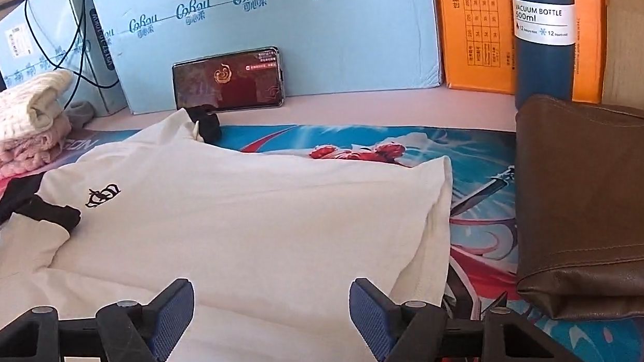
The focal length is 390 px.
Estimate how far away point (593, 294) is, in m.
0.13
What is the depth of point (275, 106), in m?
0.47
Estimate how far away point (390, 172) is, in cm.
27.0
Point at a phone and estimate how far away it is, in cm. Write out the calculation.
Location: (237, 81)
Opposite edges: (226, 54), (230, 110)
Size in pixels = sqrt((230 - 226)^2 + (110 - 54)^2) = 56 px
Real size: about 7.4 cm
Distance from the camera = focal length * real size / size in pixels = 390 * 7.4 / 56 = 51.5 cm
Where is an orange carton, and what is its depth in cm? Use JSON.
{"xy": [473, 3], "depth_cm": 34.4}
